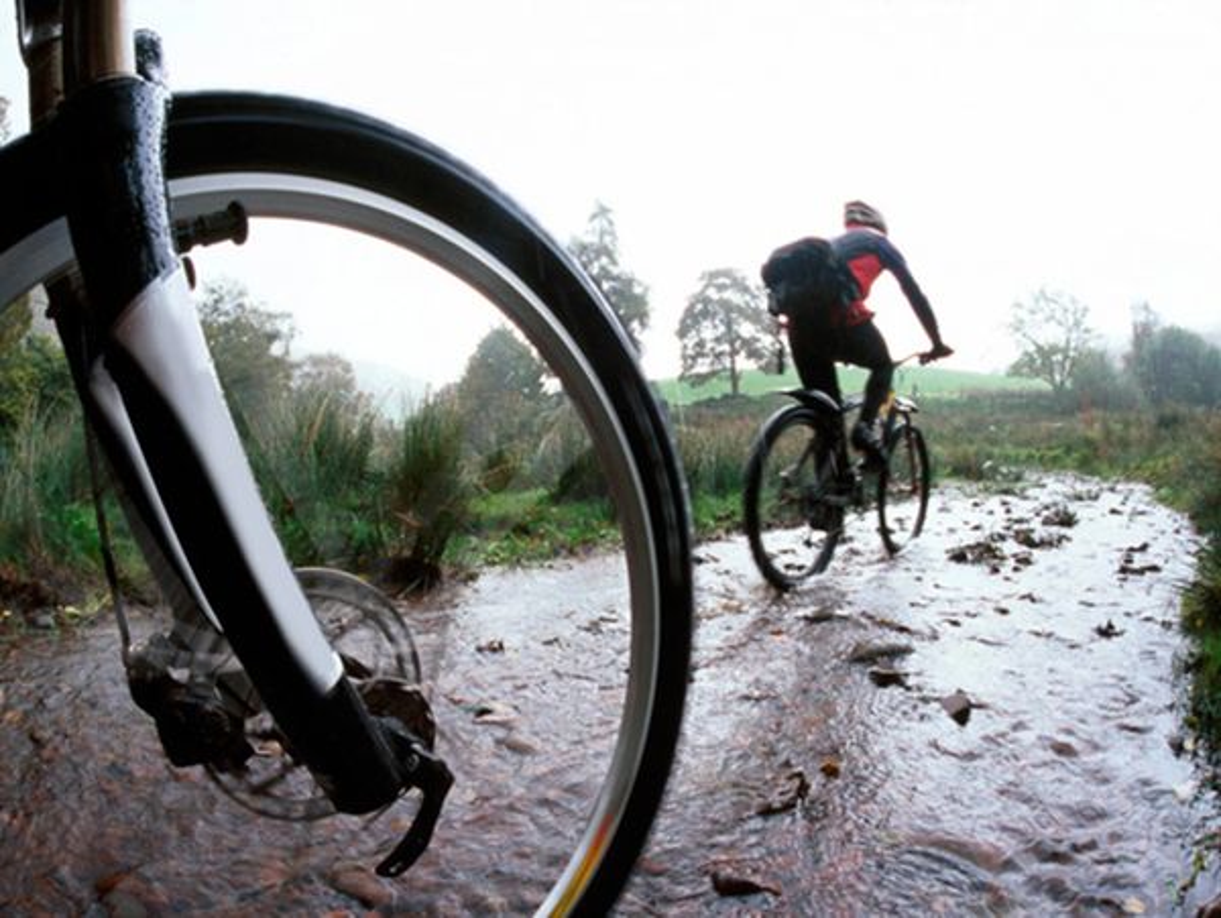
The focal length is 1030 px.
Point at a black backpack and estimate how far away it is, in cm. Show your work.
Position in the image: (808, 279)
Edge pixels: (762, 273), (857, 288)
Span in pixels = √((857 − 762)² + (288 − 273)²) = 96 px
Real span ≈ 43.5 cm
Depth = focal length × real span / span in pixels = 1030 × 43.5 / 96 = 466.7 cm
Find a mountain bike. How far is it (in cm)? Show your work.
Position in the image: (831, 483)
Edge pixels: (749, 542), (928, 359)
Span in pixels = √((928 − 749)² + (542 − 359)²) = 256 px
Real span ≈ 117.3 cm
Depth = focal length × real span / span in pixels = 1030 × 117.3 / 256 = 471.9 cm
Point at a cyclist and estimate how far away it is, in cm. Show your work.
Position in the image: (859, 324)
Edge pixels: (853, 444), (871, 208)
Span in pixels = √((871 − 853)² + (444 − 208)²) = 237 px
Real span ≈ 110.9 cm
Depth = focal length × real span / span in pixels = 1030 × 110.9 / 237 = 482.0 cm
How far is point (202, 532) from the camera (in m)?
1.563
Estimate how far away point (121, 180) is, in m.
1.531
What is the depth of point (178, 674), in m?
1.851
